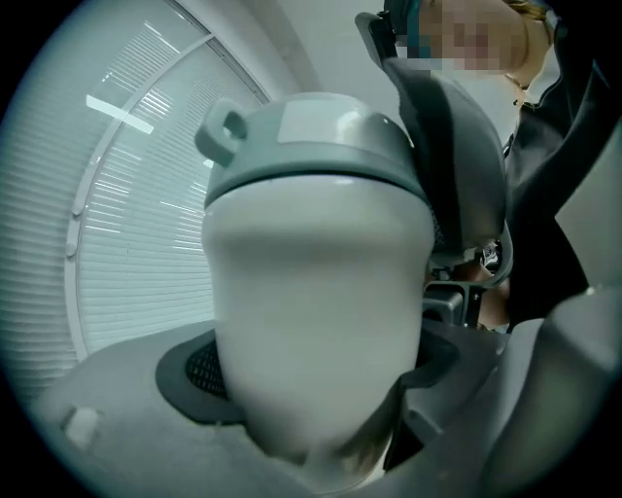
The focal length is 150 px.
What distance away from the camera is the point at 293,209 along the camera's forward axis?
0.054 m

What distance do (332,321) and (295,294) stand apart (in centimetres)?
1.8

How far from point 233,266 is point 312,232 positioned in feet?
0.127

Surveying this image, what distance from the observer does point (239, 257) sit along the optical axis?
60 millimetres

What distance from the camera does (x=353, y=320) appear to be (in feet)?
0.175

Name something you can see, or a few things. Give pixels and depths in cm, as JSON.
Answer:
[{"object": "bottle", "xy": [315, 302], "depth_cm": 5.3}]

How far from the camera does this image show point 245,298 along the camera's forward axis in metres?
0.059

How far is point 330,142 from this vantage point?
0.057 meters

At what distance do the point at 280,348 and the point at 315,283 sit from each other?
33 millimetres

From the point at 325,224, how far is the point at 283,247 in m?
0.018

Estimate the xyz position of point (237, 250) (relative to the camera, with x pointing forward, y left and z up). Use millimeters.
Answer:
(60, 33, -1)

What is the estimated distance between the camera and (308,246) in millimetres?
54

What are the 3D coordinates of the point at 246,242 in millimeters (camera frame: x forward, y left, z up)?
(58, 27, 2)

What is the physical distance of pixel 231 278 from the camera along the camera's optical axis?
2.44 inches

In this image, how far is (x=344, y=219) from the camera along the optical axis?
0.053 m
